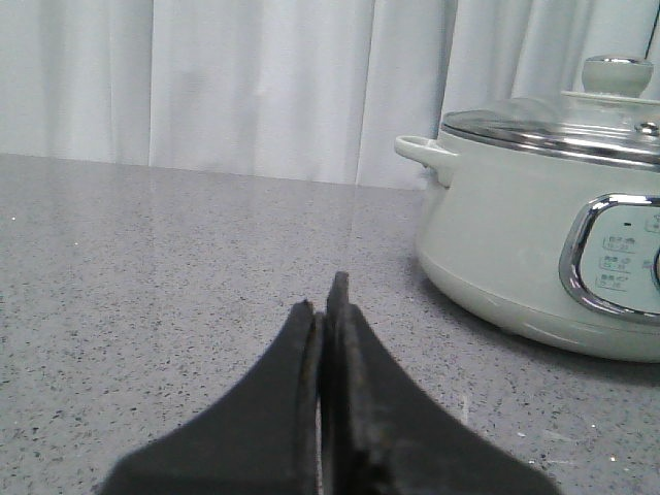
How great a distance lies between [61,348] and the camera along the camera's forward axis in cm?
29.6

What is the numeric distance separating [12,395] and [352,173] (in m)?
0.592

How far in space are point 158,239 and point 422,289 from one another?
0.824 ft

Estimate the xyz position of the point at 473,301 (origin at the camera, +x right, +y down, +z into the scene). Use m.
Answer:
(0.098, 0.053, 0.348)

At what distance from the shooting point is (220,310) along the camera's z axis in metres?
0.355

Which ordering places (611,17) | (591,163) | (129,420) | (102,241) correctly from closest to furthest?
(129,420) < (591,163) < (102,241) < (611,17)

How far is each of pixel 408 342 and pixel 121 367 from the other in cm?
17.6

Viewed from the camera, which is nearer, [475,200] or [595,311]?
[595,311]

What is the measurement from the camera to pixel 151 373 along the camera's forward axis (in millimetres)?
280

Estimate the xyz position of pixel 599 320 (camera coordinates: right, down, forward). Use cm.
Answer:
(15.9, 5.6, 30.1)

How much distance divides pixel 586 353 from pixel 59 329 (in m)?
0.328

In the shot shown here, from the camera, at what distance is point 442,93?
0.755 m

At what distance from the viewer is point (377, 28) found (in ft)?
2.327

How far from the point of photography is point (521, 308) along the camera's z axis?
322 millimetres

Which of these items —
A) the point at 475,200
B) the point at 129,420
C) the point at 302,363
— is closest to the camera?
the point at 302,363

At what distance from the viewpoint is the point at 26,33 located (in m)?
0.710

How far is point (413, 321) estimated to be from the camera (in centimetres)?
36.4

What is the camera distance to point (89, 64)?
0.726 metres

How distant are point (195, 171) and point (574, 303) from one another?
23.96 inches

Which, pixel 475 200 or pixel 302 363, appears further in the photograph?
pixel 475 200

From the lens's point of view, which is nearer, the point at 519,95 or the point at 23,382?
the point at 23,382

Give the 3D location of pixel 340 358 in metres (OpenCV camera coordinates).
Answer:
(0.002, 0.027, 0.102)

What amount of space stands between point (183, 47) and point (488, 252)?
1.845 feet
